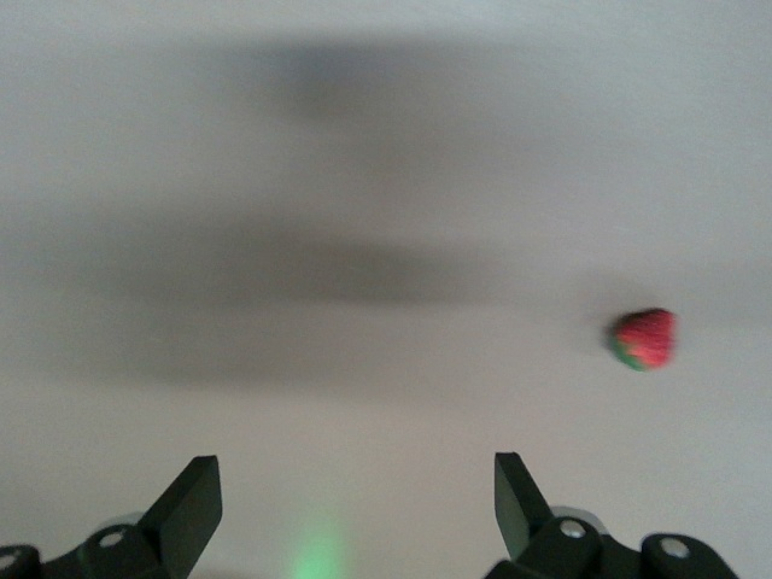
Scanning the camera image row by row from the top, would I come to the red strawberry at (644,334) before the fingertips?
Yes.
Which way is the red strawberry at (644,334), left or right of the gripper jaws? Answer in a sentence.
To bring the tool in line with the red strawberry at (644,334), nudge it right.
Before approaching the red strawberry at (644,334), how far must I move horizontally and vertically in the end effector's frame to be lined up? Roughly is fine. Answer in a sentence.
To center the red strawberry at (644,334) on the tool axis, the gripper moves 16 cm to the right and 2 cm up.
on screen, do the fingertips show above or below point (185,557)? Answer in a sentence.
In the image, the fingertips are above point (185,557).
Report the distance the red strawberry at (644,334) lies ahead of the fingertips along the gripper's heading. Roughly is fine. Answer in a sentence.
Along the gripper's pointing direction, the red strawberry at (644,334) lies ahead of the fingertips by 11 cm.
